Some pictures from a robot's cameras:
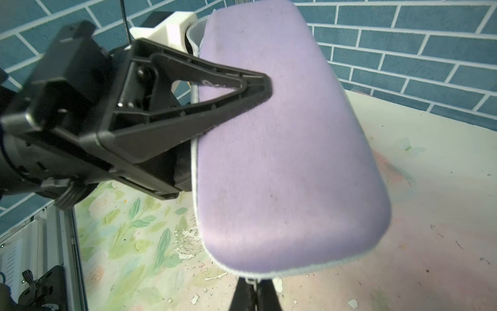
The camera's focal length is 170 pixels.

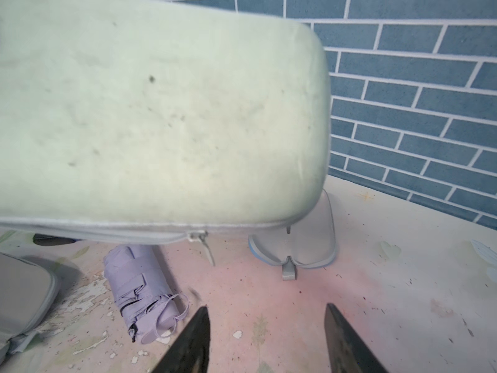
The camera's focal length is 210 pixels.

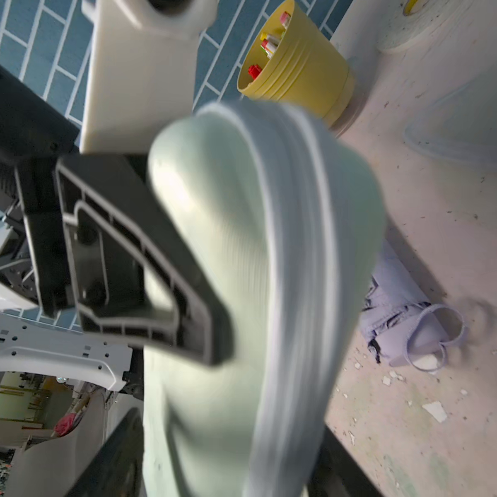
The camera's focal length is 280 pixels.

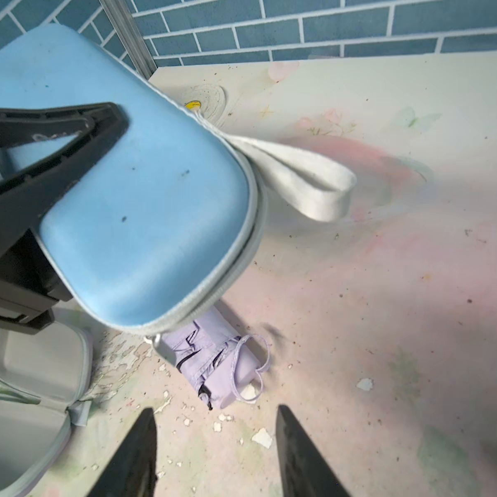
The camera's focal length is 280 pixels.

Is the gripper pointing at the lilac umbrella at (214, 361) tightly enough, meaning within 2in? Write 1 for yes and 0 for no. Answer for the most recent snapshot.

0

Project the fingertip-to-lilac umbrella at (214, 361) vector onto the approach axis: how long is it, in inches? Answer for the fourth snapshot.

The lilac umbrella at (214, 361) is 5.0in ahead.

